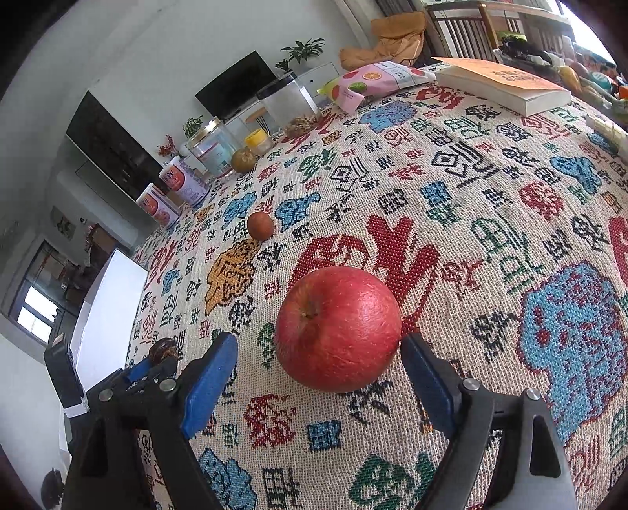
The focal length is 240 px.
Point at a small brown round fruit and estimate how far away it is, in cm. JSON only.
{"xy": [260, 227], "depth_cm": 24.8}
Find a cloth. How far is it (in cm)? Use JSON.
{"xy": [489, 218], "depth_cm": 14.4}
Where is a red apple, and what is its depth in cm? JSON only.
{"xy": [338, 321], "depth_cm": 10.5}
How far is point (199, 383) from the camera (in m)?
0.072
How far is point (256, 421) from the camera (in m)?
0.150
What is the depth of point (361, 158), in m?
0.257
